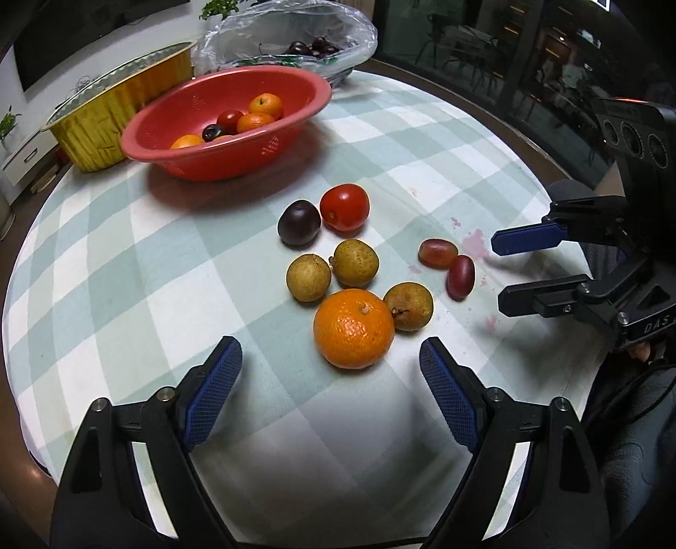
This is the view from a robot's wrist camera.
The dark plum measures 0.030 m across.
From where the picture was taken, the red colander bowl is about 0.165 m away.
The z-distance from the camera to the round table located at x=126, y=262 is 0.153 m.
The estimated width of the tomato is 0.033 m.
